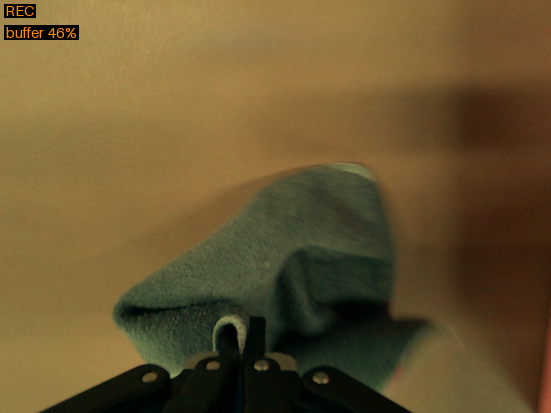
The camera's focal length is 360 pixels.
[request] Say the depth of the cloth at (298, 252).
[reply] 189 mm
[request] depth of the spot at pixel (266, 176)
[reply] 195 mm
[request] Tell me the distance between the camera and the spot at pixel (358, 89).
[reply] 177 mm
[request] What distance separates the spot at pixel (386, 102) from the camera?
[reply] 178 mm
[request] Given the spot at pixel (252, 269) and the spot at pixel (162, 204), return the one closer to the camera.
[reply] the spot at pixel (252, 269)
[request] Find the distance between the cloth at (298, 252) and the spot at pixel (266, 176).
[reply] 44 mm
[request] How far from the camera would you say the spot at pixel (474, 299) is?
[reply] 218 mm
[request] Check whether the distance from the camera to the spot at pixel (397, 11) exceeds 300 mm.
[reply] no
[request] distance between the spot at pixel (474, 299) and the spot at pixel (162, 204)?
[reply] 193 mm
